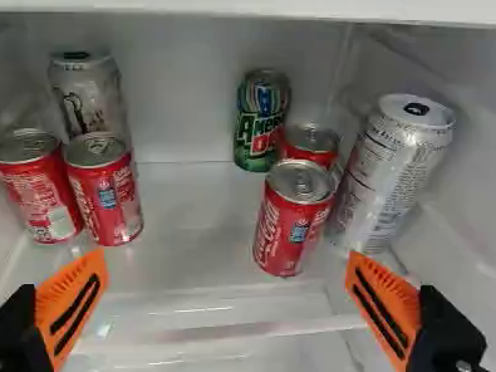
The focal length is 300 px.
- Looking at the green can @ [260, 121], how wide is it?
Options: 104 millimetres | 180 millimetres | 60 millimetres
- 60 millimetres
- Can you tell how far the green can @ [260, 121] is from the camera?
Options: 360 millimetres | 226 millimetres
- 360 millimetres
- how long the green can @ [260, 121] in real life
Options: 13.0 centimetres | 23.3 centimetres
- 13.0 centimetres
